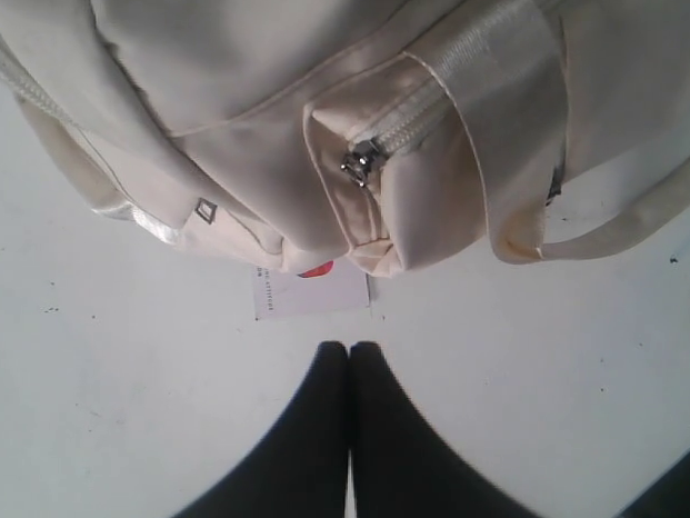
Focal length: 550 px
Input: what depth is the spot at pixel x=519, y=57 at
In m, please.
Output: 0.153
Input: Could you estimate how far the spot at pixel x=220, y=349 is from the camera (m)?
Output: 0.328
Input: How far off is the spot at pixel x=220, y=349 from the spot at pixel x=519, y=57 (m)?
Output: 0.241
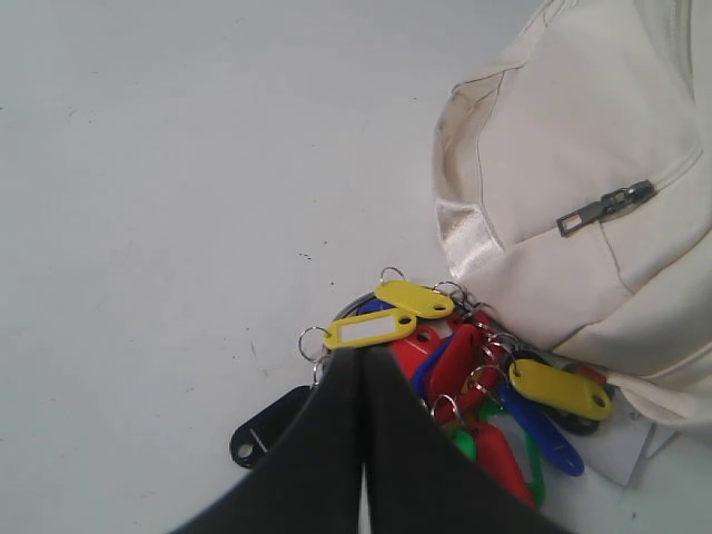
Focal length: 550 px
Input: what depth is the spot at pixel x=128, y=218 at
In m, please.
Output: 0.346
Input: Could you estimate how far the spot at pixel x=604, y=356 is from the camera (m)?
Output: 0.233
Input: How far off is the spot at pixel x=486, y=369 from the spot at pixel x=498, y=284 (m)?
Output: 0.043
